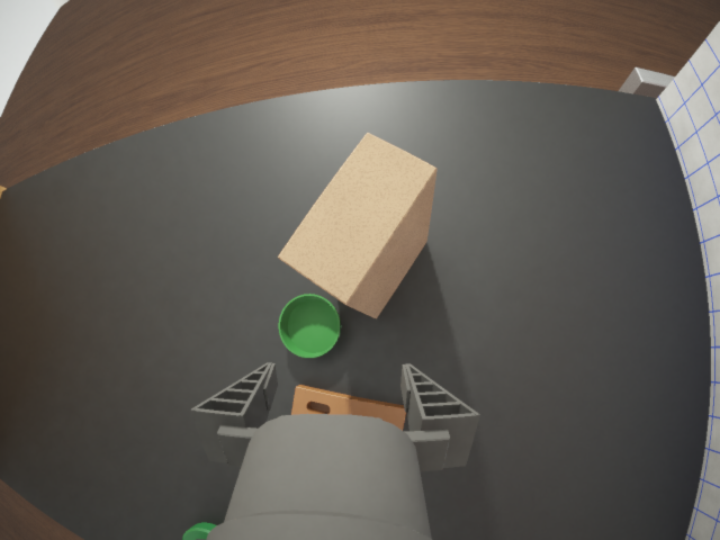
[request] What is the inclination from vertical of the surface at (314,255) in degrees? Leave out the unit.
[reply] 90
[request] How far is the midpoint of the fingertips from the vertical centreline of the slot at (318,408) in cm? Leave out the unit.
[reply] 8
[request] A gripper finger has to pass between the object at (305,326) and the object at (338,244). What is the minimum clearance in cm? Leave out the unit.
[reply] 1
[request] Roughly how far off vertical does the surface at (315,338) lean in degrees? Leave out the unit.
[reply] 90
